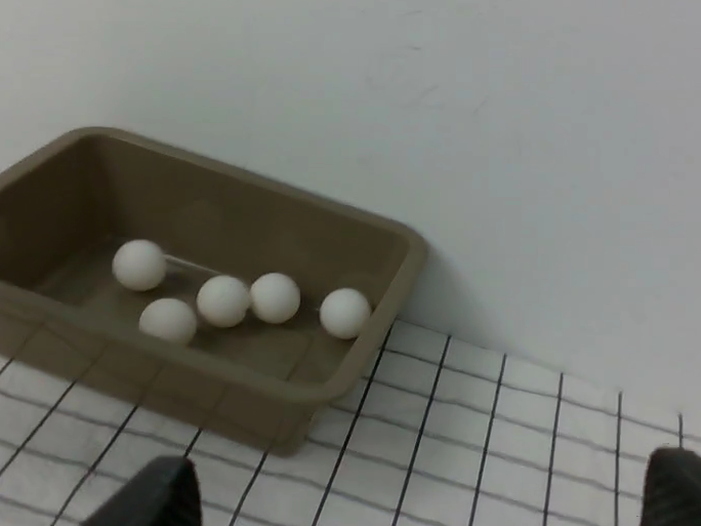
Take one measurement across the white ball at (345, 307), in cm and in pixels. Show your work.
Physical size ≈ 3.5 cm
Edges: (330, 333), (356, 291)
Size in pixels = sqrt((356 - 330)^2 + (333 - 291)^2) = 49 px
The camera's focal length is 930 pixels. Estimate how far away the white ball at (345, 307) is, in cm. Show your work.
Depth = focal length * physical size / size in pixels = 930 * 3.5 / 49 = 66.4 cm
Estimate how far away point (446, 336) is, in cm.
71.3
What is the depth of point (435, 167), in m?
0.679
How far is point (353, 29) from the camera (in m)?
0.647
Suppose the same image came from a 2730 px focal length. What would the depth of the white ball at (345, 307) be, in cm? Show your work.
Depth = focal length * physical size / size in pixels = 2730 * 3.5 / 49 = 195.0 cm
